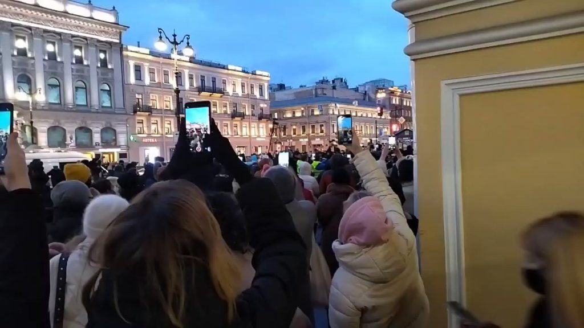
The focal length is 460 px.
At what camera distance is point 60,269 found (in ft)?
7.56

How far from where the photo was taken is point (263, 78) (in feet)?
216

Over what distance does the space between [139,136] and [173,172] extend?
166 feet

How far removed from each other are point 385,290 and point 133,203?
178 centimetres

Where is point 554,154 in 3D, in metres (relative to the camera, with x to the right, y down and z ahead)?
(1.42, -0.05, 2.52)

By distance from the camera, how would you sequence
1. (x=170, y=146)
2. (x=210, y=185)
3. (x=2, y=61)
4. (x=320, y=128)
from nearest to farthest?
(x=210, y=185), (x=2, y=61), (x=170, y=146), (x=320, y=128)

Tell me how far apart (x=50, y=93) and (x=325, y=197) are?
44.3 meters

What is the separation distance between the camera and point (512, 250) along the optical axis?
8.76 feet

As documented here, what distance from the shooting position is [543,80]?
2.47 meters

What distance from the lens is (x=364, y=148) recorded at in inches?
119

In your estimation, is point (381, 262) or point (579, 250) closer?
point (579, 250)

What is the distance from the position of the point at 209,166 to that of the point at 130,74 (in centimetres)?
5154

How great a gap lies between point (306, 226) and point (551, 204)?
1.83 meters

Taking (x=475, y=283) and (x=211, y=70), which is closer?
(x=475, y=283)

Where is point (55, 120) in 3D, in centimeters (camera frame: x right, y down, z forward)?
(-2148, -396, 4212)

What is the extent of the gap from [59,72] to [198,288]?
154 feet

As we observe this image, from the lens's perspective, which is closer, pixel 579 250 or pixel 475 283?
pixel 579 250

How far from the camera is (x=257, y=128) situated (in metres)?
64.6

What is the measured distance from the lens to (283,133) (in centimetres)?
7969

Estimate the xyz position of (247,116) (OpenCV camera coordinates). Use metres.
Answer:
(-6.01, -6.48, 63.06)

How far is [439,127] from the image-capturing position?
9.21 feet

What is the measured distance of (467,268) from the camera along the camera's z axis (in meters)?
2.81

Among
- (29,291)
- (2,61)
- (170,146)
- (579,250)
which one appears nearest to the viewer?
(579,250)
